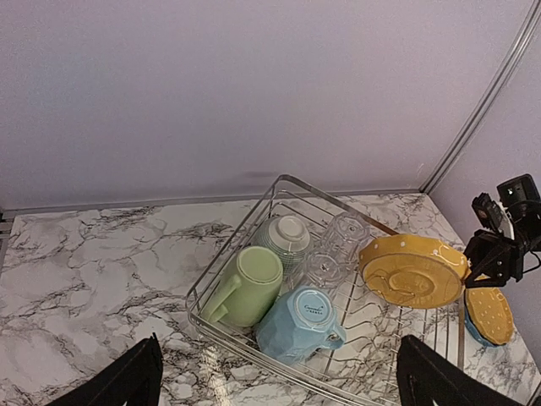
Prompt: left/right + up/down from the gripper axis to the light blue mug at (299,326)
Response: The gripper should go 2.4 cm right and 15.0 cm down.

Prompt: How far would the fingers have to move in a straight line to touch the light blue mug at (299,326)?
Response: About 21.3 cm.

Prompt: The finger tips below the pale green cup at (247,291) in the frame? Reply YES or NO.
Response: YES.

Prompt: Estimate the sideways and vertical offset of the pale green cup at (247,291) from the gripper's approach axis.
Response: You'd move 3.6 cm left and 14.0 cm down.

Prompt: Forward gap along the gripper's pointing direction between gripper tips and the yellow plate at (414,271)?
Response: 24.8 cm or so.

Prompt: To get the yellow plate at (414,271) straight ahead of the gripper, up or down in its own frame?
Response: To aim directly at the yellow plate at (414,271), the end effector must shift, in its own frame, down.

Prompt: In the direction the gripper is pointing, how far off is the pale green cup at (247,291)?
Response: 19.6 cm ahead.

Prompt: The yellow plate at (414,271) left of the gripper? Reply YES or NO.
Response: NO

